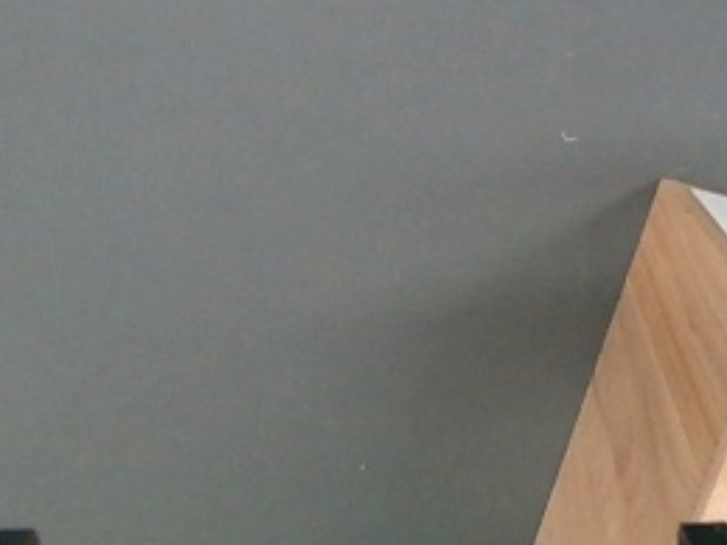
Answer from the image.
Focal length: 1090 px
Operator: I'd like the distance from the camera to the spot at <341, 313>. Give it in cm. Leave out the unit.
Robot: 62
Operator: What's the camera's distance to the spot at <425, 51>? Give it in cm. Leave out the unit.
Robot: 57
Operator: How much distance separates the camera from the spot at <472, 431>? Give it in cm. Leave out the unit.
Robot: 64
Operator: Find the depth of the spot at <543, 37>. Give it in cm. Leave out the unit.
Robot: 56
